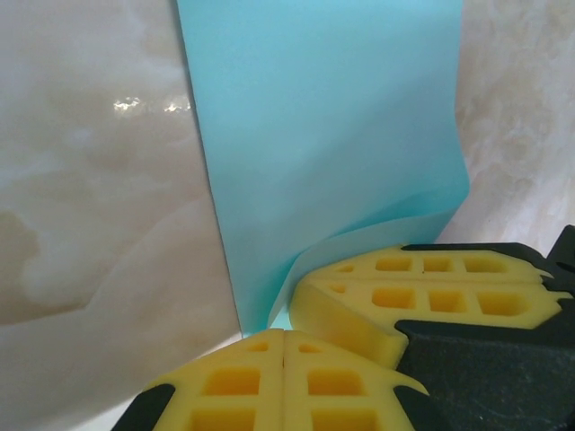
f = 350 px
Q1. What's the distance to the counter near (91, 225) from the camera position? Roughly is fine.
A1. roughly 0.07 metres

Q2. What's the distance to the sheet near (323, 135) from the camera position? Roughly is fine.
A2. roughly 0.10 metres

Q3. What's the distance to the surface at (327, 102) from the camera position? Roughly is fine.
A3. roughly 0.09 metres

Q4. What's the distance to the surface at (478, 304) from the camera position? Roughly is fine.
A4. roughly 0.08 metres

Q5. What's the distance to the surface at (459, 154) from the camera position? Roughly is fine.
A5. roughly 0.14 metres

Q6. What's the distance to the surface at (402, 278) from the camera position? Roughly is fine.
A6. roughly 0.09 metres

